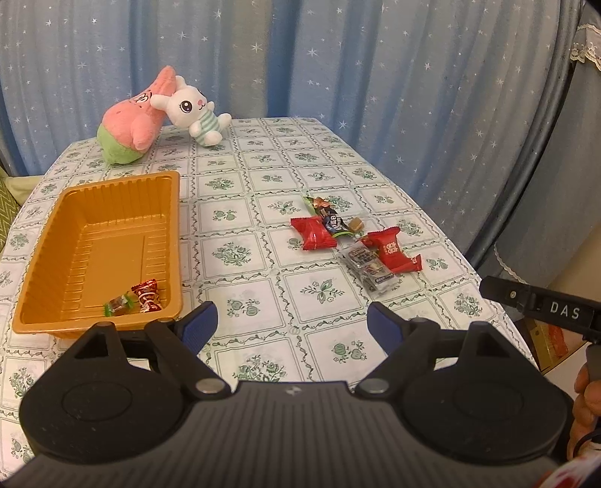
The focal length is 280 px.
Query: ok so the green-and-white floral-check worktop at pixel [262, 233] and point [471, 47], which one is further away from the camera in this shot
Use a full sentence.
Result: Of the green-and-white floral-check worktop at pixel [262, 233] and point [471, 47], the more remote from the camera is point [471, 47].
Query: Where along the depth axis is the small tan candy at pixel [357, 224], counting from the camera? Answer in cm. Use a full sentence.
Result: The depth of the small tan candy at pixel [357, 224] is 44.1 cm.
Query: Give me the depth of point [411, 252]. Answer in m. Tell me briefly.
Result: In camera coordinates, point [411, 252] has a depth of 0.425 m.
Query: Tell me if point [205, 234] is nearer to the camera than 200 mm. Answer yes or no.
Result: No
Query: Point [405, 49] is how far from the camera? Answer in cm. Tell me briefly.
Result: The distance from the camera to point [405, 49] is 72.0 cm.
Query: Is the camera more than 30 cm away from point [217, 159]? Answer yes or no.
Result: Yes
